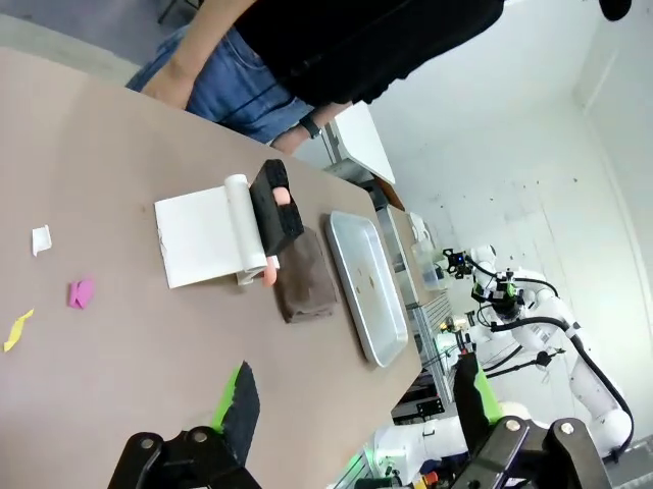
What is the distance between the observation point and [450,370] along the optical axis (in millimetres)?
2023

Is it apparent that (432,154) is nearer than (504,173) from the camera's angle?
No

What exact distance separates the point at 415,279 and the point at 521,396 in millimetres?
2102

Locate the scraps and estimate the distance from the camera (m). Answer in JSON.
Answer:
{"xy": [81, 294], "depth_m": 0.278}

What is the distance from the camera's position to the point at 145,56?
4.748 ft

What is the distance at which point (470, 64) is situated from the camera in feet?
8.037

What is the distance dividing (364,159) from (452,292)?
2.155 m

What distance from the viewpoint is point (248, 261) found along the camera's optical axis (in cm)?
38.6

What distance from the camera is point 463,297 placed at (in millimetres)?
3064

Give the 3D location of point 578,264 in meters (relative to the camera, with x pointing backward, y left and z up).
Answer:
(-2.903, -2.343, -0.130)

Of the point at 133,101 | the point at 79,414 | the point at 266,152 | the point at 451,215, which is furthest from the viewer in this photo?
the point at 451,215

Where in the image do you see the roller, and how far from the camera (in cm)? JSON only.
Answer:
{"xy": [244, 222], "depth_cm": 39.2}

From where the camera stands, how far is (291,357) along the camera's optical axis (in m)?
0.537

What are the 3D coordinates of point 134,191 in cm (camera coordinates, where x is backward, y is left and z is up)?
(-37.5, 21.6, 6.7)

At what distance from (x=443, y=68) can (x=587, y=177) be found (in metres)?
1.749

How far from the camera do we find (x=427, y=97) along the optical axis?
2863mm

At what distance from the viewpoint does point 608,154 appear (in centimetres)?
258.7

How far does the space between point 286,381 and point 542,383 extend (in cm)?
344.8

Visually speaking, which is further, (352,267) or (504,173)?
(504,173)
